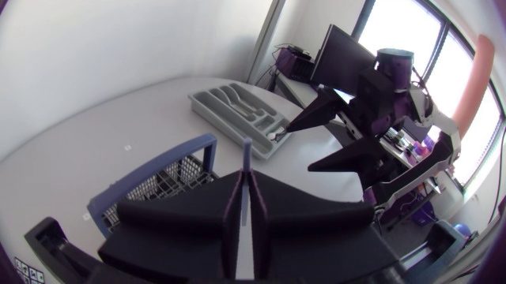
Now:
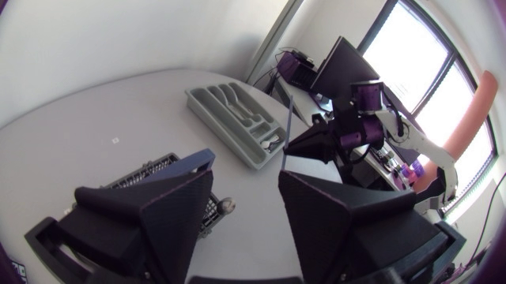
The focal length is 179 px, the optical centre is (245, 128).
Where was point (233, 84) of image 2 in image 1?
[234, 84]
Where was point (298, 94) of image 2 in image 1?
[299, 87]
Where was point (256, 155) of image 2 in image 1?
[263, 146]
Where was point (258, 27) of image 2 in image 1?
[251, 27]
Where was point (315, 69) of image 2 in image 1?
[312, 60]
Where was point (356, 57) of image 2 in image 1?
[351, 42]
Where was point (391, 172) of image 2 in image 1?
[404, 151]
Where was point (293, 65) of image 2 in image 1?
[291, 59]
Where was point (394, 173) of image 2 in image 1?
[407, 152]
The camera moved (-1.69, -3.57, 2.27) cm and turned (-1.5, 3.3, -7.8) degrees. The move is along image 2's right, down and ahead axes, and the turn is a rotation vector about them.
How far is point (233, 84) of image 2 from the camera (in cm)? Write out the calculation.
Match in image 1: (234, 84)
Lens distortion: small
Without the rotation = (234, 84) rotated by (1.5, -3.3, 7.8) degrees = (230, 77)
Parallax in y = 77 - 84 = -7 px, too small to triangulate
Estimated depth ≈ 78.8 cm
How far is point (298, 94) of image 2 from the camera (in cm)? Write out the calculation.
Match in image 1: (299, 87)
Lens distortion: small
Without the rotation = (299, 87) rotated by (1.5, -3.3, 7.8) degrees = (294, 90)
Parallax in x = 294 - 298 = -4 px, too small to triangulate
Estimated depth ≈ 131.4 cm
